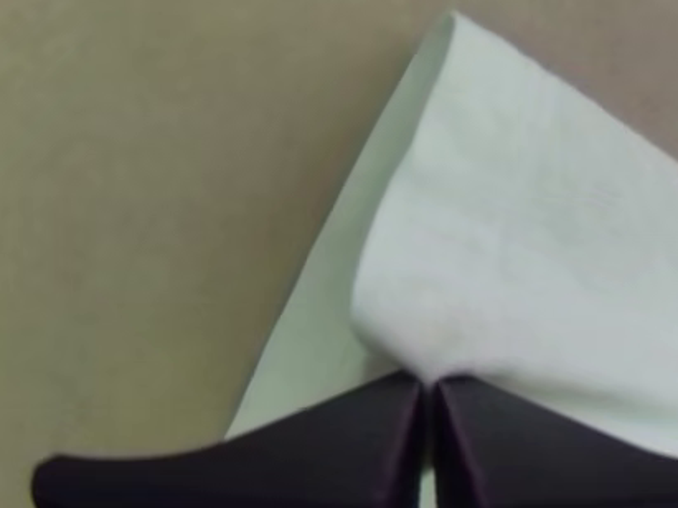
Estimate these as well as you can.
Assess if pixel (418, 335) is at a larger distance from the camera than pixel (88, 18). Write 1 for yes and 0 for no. 0
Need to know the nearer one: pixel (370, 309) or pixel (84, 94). pixel (370, 309)
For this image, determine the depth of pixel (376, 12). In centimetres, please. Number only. 16.0
